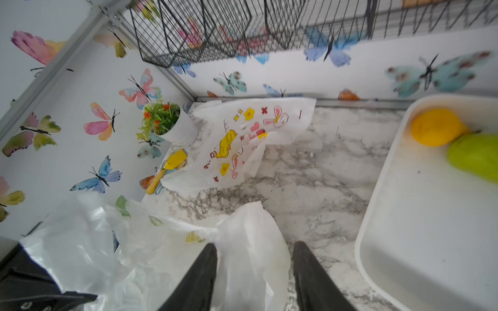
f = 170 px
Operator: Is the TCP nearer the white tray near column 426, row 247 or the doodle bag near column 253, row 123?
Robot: The white tray.
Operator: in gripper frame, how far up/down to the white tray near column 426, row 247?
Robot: Down by 18.4 cm.
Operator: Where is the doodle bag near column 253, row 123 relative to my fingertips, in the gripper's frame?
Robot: Right by 0.5 cm, down by 6.8 cm, forward by 44.2 cm.
